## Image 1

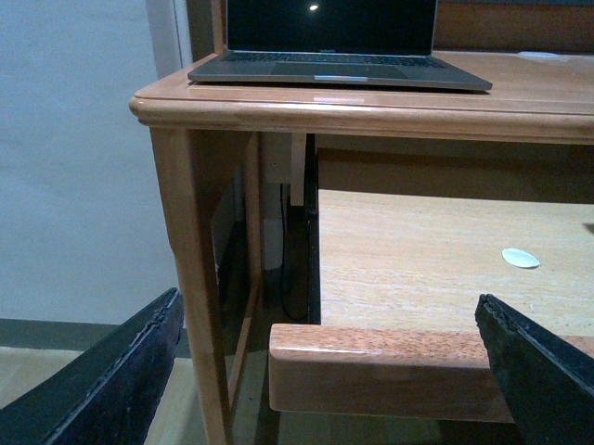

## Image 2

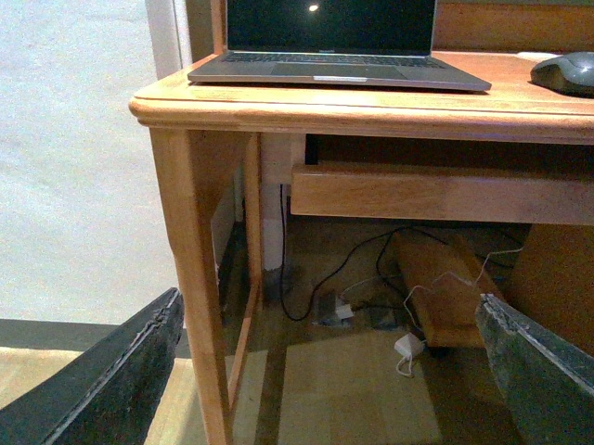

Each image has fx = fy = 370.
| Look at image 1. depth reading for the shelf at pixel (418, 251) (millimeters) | 279 |
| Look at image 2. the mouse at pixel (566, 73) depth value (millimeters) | 370 |
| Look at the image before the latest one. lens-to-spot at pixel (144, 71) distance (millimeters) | 586 |
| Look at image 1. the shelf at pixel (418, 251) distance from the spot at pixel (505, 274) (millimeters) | 61 |
